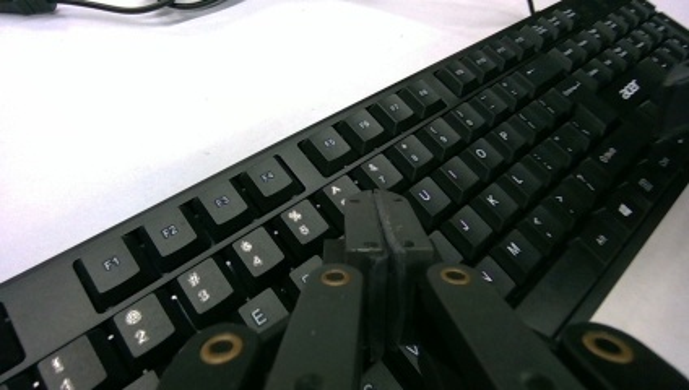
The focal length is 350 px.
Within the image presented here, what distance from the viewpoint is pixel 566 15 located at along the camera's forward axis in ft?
0.744

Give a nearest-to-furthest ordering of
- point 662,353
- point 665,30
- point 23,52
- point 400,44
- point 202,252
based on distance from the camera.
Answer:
point 202,252 → point 662,353 → point 23,52 → point 400,44 → point 665,30

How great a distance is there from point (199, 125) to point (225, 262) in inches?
3.08

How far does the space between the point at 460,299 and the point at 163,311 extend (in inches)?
3.38

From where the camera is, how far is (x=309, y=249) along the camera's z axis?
0.400ft

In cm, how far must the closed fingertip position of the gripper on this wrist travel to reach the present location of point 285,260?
3.3

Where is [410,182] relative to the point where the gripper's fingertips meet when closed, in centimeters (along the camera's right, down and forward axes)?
(1.7, -1.3, 3.2)

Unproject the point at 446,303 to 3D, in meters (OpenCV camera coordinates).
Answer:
(0.018, 0.019, 0.062)

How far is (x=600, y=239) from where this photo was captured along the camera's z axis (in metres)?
0.146

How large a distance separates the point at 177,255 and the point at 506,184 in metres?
0.131

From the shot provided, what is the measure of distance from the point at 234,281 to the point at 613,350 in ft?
0.317

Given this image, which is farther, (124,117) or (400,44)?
(400,44)

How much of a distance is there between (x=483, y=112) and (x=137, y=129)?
0.529 feet

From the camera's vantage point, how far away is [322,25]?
0.217 m

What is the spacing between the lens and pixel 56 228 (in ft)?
0.430

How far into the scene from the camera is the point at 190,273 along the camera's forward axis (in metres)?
0.110

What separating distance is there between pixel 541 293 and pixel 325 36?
17.7 centimetres

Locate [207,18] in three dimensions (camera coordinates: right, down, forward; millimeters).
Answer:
(-79, -102, 203)

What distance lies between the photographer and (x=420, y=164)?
146 millimetres

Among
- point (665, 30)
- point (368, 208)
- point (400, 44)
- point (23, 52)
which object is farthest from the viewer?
point (665, 30)

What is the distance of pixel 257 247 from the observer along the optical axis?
0.384ft

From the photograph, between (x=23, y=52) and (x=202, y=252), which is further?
(x=23, y=52)

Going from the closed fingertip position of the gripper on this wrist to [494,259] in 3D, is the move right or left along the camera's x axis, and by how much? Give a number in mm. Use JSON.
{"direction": "right", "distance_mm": 47}

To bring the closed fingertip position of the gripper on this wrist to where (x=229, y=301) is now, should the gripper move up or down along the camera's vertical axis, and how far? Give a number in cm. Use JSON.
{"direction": "down", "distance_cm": 2.5}

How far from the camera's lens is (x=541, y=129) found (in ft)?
0.559

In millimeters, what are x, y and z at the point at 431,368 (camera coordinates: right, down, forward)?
(18, 35, 71)
